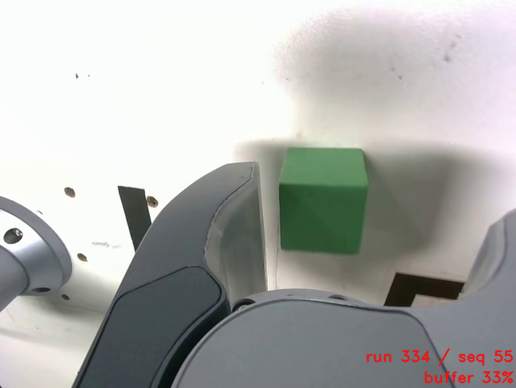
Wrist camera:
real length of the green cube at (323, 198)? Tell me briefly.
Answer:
The actual length of the green cube at (323, 198) is close to 0.05 metres.
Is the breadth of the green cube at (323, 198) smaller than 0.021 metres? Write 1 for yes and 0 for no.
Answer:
0
